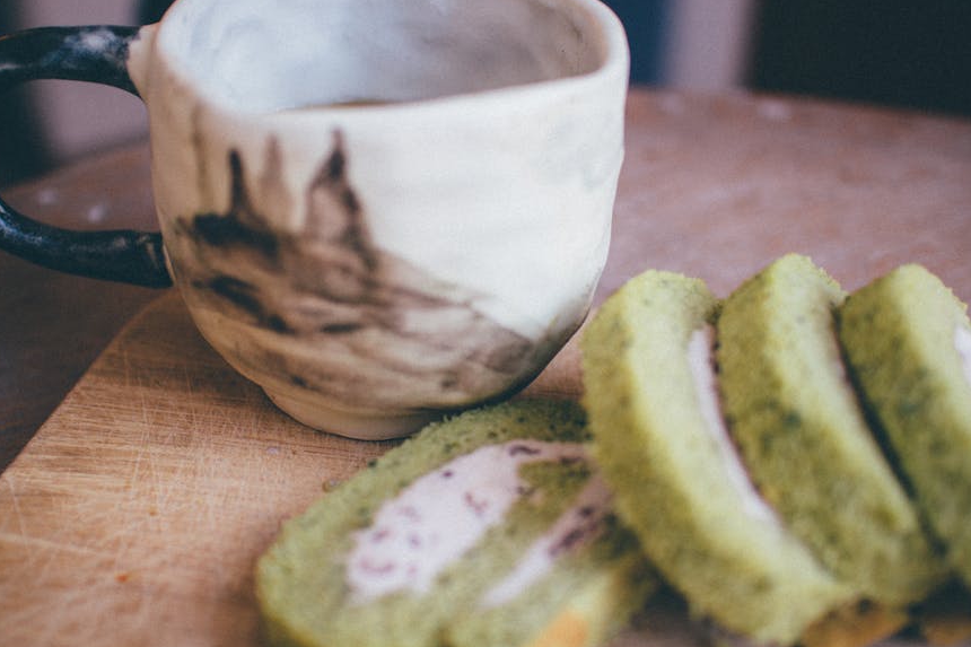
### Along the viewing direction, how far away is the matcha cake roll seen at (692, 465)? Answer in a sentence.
The matcha cake roll seen at (692, 465) lies at roughly 19.9 cm from the camera.

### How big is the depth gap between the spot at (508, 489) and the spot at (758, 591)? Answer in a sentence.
In this image, the spot at (508, 489) is behind the spot at (758, 591) by roughly 3.4 cm.

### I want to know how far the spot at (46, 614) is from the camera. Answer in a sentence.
The range from the camera to the spot at (46, 614) is 20.7 cm.

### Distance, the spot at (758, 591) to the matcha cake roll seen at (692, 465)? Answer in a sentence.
The spot at (758, 591) and the matcha cake roll seen at (692, 465) are 2.2 cm apart.

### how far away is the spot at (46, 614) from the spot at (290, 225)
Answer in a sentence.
The distance of the spot at (290, 225) from the spot at (46, 614) is about 7.7 cm.

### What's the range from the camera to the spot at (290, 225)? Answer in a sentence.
In camera coordinates, the spot at (290, 225) has a depth of 20.4 cm.

